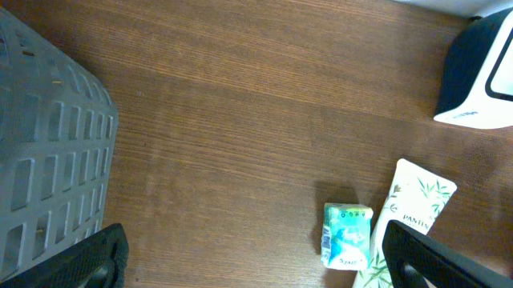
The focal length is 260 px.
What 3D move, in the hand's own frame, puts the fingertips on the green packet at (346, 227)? 10.3 cm right, then 14.5 cm down, then 15.5 cm forward
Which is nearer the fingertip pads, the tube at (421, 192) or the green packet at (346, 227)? green packet
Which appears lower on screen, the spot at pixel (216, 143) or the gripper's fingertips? the gripper's fingertips
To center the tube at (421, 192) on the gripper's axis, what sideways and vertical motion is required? 19.7 cm right, then 11.6 cm down
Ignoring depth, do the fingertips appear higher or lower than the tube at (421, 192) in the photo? lower
